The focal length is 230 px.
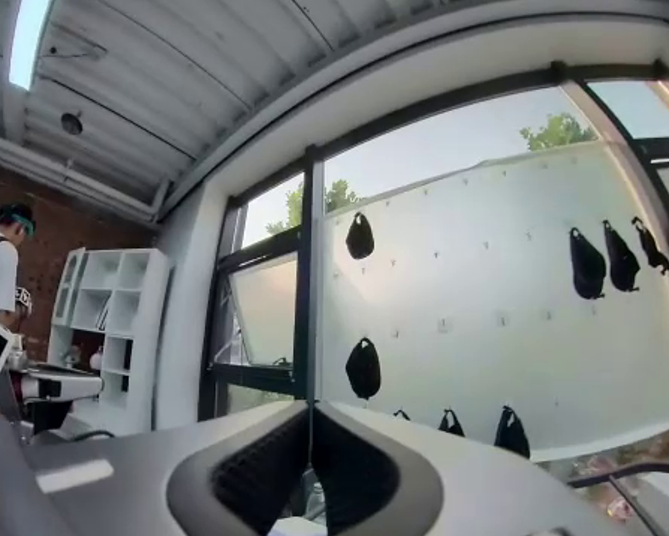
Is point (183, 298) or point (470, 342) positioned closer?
point (470, 342)

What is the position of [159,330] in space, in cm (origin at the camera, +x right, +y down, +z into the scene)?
(-129.0, 43.6, 134.1)

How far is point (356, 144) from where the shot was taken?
4.525 ft

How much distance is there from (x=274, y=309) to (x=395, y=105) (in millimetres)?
1445

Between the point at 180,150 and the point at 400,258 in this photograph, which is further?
the point at 180,150

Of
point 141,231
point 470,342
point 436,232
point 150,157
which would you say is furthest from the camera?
point 141,231

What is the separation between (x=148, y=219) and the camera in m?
1.900

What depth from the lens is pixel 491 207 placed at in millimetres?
864

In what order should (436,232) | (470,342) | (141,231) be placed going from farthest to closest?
(141,231) > (436,232) > (470,342)

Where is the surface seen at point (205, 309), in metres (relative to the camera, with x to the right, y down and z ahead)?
(-0.958, 0.294, 1.500)

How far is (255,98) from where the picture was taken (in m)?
1.370

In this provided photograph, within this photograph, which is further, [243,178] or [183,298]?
[243,178]

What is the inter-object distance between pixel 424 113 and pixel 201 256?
69.99 inches

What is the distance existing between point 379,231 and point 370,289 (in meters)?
0.296

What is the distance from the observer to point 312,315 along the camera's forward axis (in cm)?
106.2

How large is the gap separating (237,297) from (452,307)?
141.6cm

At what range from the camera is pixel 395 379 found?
840 millimetres

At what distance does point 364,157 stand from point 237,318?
1.378 m

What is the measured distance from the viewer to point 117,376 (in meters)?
1.079

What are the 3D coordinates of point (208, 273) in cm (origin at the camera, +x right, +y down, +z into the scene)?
(-96.9, 2.6, 158.8)

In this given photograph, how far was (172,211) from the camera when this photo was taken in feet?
6.828

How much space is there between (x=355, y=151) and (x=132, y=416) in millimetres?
2238

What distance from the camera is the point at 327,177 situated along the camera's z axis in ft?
4.718
